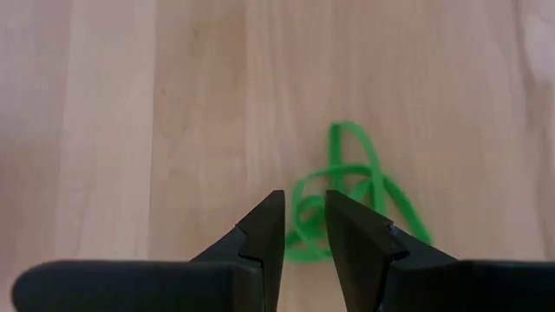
please estimate depth for the spot at (525, 51)
Answer: 14.2 cm.
the spot at (411, 69) further than 6 cm from cam
Yes or no?
Answer: Yes.
how far is it the spot at (409, 129) to the spot at (525, 51)
Answer: 7.3 cm.
Give me the direct distance from the spot at (471, 37) to the spot at (495, 77).
Answer: 2.4 cm.
